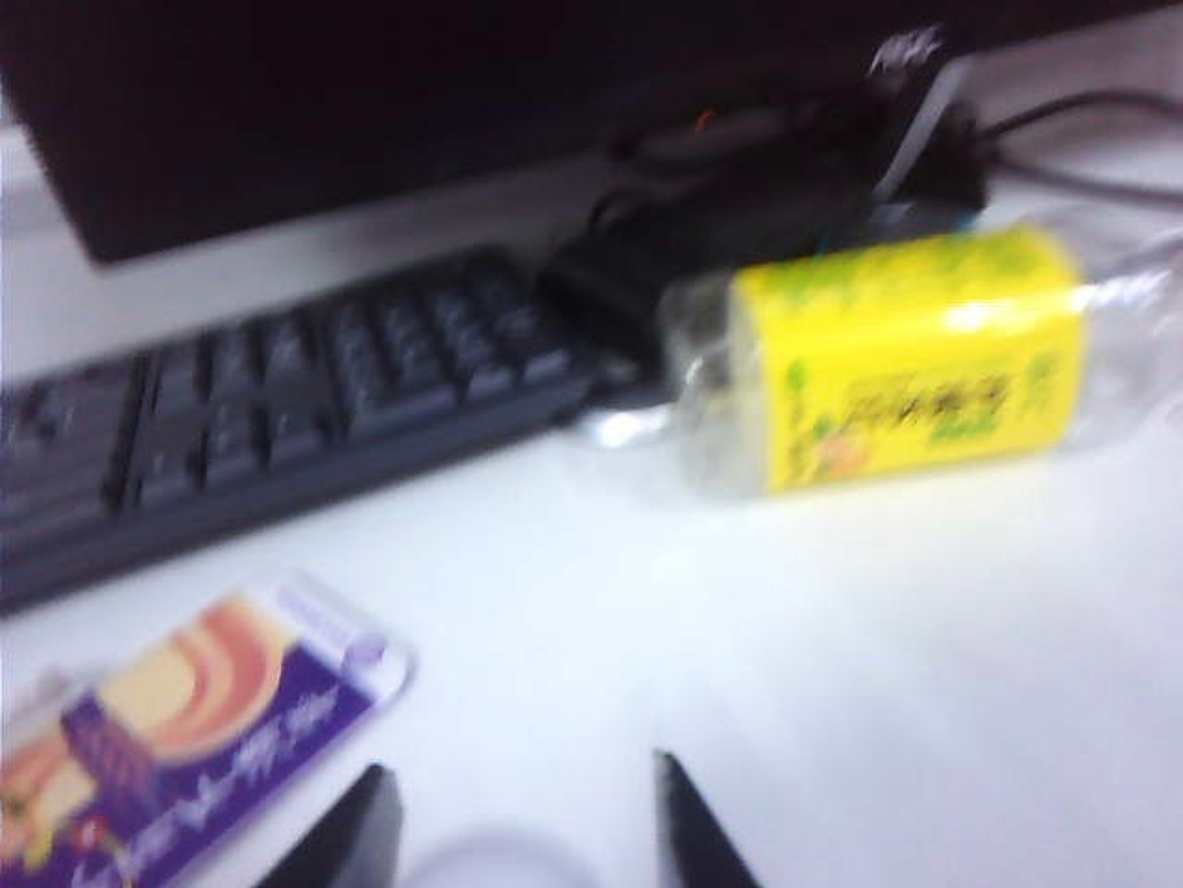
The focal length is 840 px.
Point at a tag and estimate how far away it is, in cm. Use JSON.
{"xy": [921, 352], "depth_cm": 21.7}
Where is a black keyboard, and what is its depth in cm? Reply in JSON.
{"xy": [145, 454], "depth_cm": 27.1}
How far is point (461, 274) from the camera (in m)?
0.352
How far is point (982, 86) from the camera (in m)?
0.423
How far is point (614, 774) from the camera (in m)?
0.184
